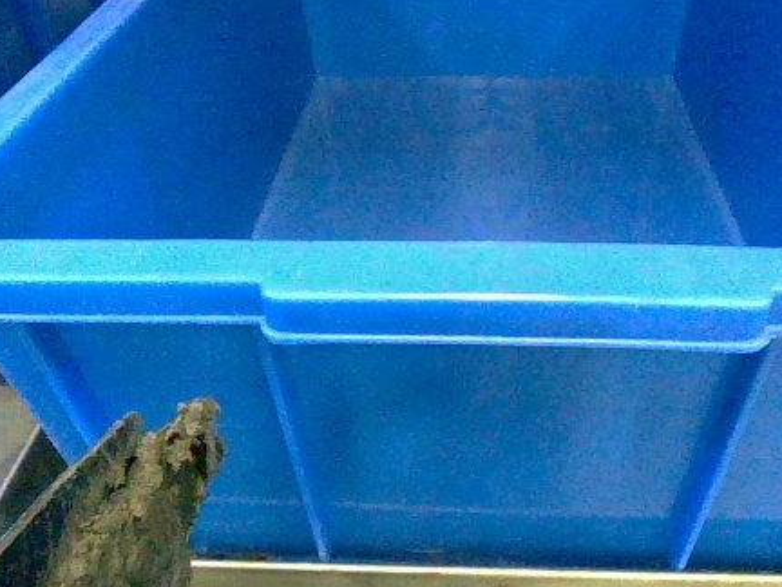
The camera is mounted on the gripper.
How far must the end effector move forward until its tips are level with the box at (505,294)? 61 mm.
